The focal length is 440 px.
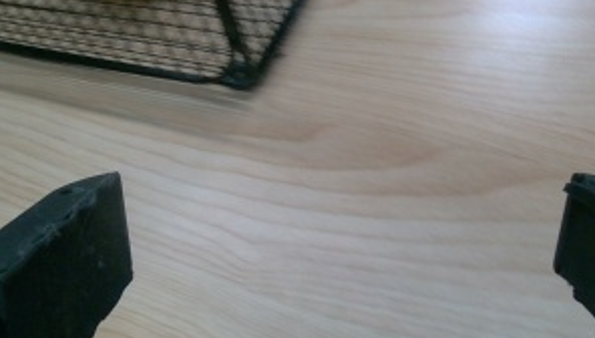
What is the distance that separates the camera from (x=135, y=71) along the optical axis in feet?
0.801

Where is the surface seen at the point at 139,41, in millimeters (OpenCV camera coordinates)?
(-95, -77, 263)

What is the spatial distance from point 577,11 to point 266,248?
20.2cm

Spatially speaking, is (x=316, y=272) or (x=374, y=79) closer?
(x=316, y=272)

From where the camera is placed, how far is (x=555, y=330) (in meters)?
0.147

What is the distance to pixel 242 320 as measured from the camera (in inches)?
6.50

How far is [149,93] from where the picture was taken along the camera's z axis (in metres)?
0.240

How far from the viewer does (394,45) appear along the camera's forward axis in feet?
0.758

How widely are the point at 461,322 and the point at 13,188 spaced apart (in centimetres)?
21.4

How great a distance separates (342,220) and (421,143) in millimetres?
51

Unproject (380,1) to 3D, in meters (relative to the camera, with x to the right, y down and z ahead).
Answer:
(0.049, -0.099, 0.253)

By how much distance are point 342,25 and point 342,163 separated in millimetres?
95

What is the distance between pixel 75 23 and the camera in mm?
286

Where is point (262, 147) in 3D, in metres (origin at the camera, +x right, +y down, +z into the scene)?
(-0.017, -0.010, 0.207)

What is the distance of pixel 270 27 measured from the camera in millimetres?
250

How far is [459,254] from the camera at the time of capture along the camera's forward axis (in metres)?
0.166

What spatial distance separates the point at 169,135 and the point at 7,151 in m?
0.091

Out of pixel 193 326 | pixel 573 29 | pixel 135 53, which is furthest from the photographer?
pixel 135 53

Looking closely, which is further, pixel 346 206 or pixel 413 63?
pixel 413 63

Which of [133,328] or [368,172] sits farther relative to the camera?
[368,172]

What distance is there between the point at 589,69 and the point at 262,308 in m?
0.185

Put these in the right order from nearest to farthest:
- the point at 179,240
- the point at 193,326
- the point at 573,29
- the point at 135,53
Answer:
the point at 193,326
the point at 179,240
the point at 573,29
the point at 135,53

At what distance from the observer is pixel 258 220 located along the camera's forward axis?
0.187 metres
